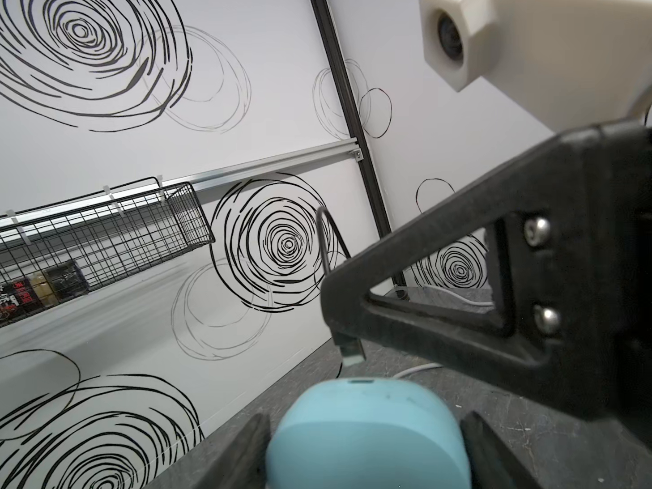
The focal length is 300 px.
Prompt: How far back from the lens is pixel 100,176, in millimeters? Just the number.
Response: 552

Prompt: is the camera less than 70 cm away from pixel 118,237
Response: Yes

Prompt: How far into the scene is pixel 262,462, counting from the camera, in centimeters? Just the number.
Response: 8.7

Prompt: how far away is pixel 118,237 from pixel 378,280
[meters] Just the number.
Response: 0.570

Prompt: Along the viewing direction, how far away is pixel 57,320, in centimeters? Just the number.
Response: 52.1

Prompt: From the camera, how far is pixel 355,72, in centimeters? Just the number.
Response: 84.0

